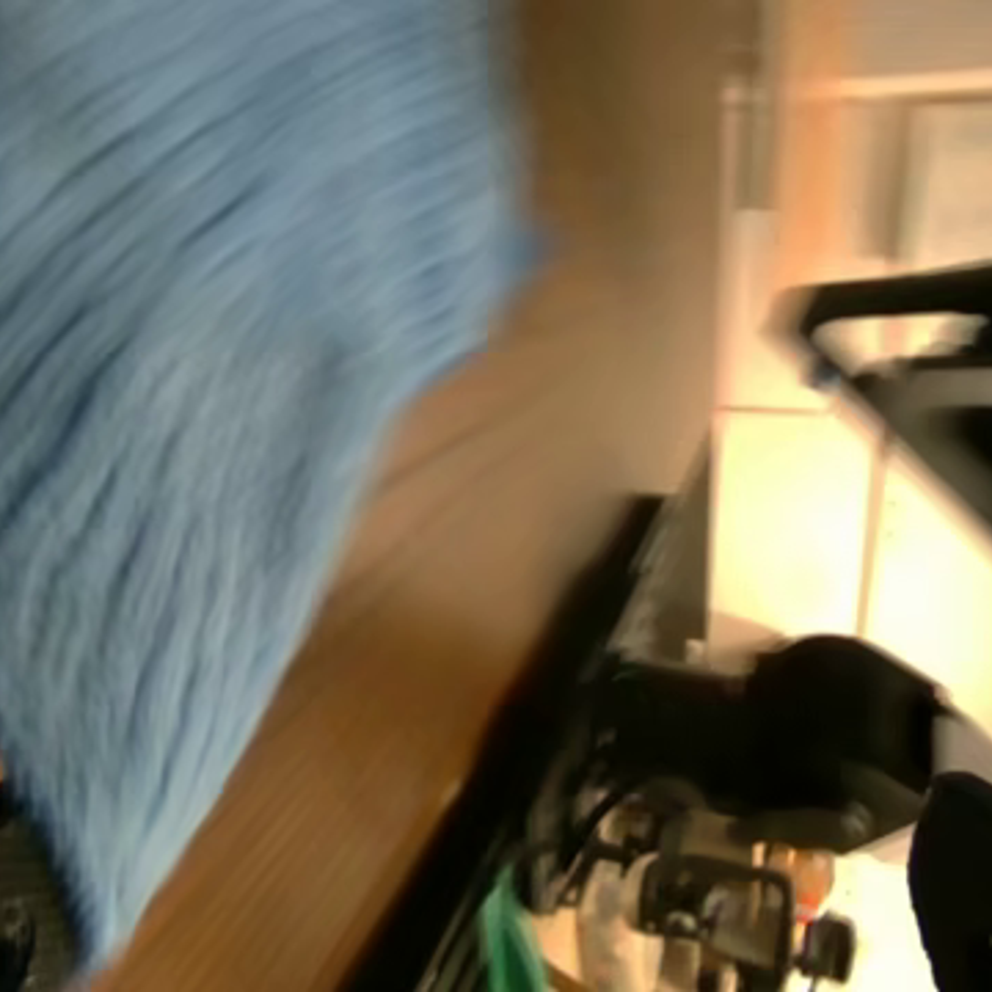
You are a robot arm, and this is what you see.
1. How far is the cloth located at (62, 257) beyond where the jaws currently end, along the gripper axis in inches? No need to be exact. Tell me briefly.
3 in in the pointing direction.
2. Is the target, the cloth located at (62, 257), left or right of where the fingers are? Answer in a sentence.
It's left for the cloth located at (62, 257).
